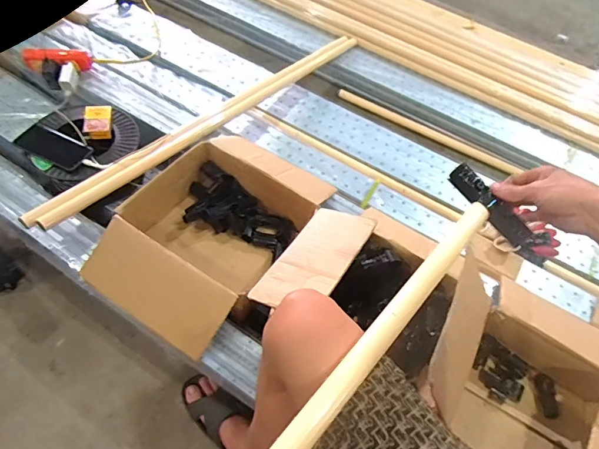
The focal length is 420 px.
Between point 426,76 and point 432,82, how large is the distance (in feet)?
0.102

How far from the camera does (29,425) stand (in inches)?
31.82

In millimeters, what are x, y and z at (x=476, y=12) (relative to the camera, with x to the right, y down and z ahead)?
(840, -1011, 2014)

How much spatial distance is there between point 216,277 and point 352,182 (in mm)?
448

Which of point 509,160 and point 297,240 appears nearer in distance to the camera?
point 297,240

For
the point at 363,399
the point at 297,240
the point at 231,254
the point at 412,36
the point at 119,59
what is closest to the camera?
the point at 363,399

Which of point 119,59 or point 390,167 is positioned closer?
point 390,167

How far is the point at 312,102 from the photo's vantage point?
128.5 cm

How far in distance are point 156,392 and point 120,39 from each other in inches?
43.62

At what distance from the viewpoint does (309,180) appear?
1.002 meters

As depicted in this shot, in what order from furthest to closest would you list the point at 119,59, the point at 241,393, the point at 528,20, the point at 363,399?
the point at 528,20 > the point at 119,59 > the point at 241,393 > the point at 363,399

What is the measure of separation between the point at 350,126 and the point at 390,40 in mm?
451

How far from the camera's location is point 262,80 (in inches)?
51.06

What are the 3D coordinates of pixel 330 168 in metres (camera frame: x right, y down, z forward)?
(0.084, -0.153, 1.157)

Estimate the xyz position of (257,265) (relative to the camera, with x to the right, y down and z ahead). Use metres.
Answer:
(-0.092, 0.089, 0.928)

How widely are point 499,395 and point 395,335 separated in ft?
1.749

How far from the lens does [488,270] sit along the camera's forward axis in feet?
3.347

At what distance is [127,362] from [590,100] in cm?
157.7

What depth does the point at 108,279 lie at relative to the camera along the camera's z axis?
2.613 ft

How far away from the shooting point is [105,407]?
832 mm

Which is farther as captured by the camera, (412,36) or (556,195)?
(412,36)

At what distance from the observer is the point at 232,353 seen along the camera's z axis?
77.4 centimetres

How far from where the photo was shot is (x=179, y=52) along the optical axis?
1359mm
